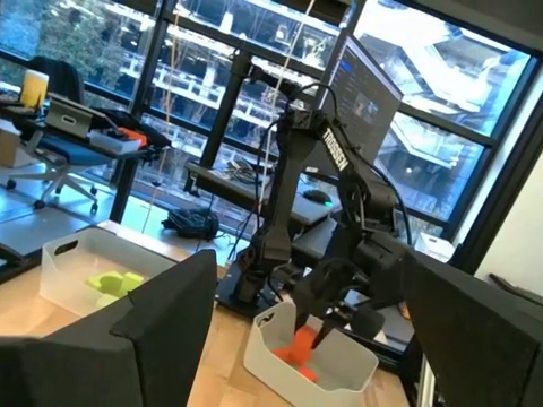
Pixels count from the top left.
**Looking at this photo, what's the depth of the spot at pixel (408, 191)?**
3.53 meters

**Next: the spot at pixel (294, 362) or the spot at pixel (120, 67), which is closer to the camera?**
the spot at pixel (294, 362)

**Which is more close to camera, the spot at pixel (269, 222) or the spot at pixel (28, 40)?**
the spot at pixel (269, 222)

**The spot at pixel (528, 36) is less than 1 meter from camera, true?**
no

**So how far is the spot at pixel (528, 36) from the spot at pixel (28, 40)?**
4.53 meters

**Estimate the camera's range to the spot at pixel (492, 117).**
3.32 meters

**Work out how far the spot at pixel (408, 191) is from the spot at pixel (269, 222).**
3.11 meters

